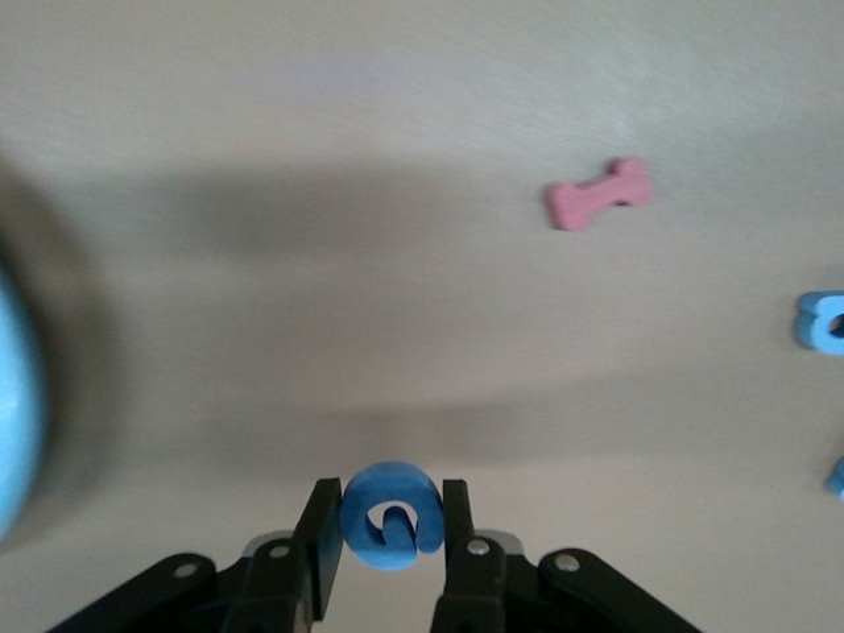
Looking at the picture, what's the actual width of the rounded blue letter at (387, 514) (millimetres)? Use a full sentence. The estimated width of the rounded blue letter at (387, 514) is 29 millimetres.
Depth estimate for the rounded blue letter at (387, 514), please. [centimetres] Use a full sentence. The camera is separated from the rounded blue letter at (387, 514) by 14.7 centimetres.
